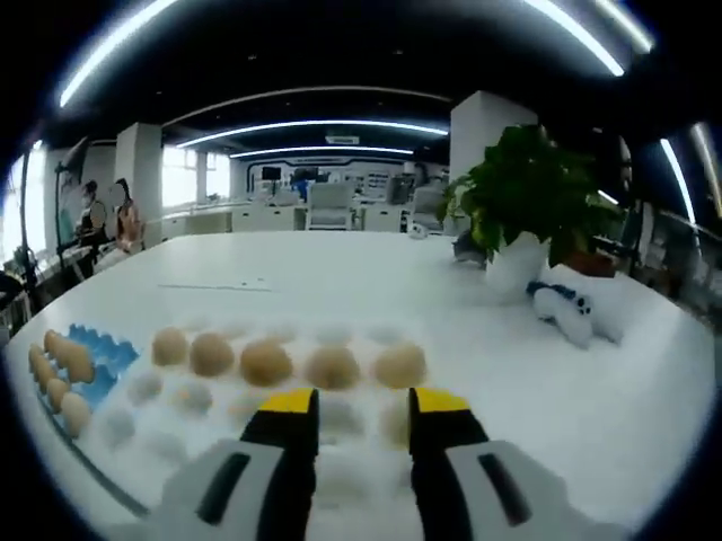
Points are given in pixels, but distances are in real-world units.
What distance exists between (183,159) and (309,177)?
3292mm

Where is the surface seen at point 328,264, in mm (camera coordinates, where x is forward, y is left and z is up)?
(527, 79, 31)

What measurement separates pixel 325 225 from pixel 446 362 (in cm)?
236.2

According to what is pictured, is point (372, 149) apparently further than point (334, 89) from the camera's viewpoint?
Yes

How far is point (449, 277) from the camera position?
478mm

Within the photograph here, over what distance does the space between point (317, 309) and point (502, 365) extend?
25.2 cm

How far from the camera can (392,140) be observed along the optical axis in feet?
17.805

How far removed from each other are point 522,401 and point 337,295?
300 mm

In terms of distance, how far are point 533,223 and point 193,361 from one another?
490mm

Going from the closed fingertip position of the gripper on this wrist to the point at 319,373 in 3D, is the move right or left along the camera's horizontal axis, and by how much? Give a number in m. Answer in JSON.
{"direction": "left", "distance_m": 0.043}

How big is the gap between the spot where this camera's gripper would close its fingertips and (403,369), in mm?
38

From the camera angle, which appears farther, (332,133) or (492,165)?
(332,133)

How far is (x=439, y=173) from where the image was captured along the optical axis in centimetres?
565.9

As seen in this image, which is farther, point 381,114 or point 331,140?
point 331,140

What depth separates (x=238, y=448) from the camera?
2.02 inches

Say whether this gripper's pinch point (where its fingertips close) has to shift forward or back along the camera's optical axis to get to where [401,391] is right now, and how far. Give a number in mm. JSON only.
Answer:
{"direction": "forward", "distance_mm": 25}

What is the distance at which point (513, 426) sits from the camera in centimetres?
13.8

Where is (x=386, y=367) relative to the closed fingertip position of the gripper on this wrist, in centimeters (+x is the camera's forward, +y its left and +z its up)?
(3.7, -0.5, -1.1)

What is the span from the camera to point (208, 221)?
109.38 inches

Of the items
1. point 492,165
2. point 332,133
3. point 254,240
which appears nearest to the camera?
point 492,165

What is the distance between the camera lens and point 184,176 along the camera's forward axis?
403.4cm

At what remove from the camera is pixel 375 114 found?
388.5 cm

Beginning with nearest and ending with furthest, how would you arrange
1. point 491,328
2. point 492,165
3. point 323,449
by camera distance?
point 323,449
point 491,328
point 492,165

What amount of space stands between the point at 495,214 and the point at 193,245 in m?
0.931

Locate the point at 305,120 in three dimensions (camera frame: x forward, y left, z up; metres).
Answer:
(3.994, 1.217, 3.276)

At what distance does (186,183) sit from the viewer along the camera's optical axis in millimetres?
4149

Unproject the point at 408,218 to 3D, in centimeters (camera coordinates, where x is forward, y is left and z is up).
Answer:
(254.7, -50.0, 67.0)
